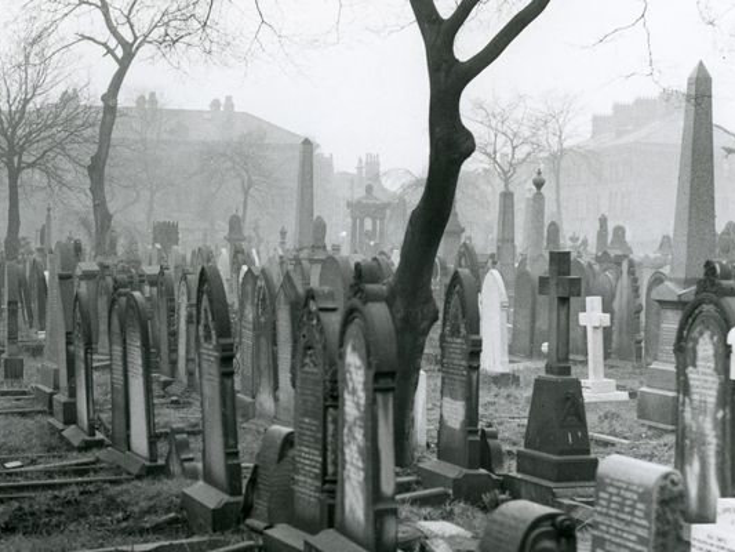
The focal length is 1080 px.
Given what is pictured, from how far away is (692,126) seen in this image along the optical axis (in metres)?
13.6

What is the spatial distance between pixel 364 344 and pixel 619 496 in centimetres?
176

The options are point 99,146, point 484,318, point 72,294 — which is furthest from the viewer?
point 99,146

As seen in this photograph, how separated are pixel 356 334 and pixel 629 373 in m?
11.3

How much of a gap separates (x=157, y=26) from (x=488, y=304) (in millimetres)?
11770

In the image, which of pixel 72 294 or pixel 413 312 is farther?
pixel 72 294

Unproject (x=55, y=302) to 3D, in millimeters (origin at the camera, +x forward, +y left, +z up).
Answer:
(12736, 3704, -320)

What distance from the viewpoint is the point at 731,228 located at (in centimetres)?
2578

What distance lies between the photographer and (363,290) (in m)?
6.27

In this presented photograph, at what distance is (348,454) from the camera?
20.0 ft

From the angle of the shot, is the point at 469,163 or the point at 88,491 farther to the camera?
the point at 469,163

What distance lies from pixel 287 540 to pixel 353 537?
2.29 ft

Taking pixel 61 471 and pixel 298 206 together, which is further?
pixel 298 206

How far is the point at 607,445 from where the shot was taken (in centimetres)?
1104

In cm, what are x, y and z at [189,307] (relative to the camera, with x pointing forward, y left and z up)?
(1413, 233, -41)

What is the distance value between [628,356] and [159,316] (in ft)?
25.6

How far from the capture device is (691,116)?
13629mm

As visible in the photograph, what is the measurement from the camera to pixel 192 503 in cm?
762

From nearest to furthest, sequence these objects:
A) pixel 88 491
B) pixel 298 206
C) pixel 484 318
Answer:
pixel 88 491 → pixel 484 318 → pixel 298 206

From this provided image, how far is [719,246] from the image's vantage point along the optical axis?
19.9 m

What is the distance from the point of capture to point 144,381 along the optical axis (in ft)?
30.3

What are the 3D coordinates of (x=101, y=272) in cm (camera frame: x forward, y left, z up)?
(1602, 397, 5)

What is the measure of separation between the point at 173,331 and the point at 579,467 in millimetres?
7654
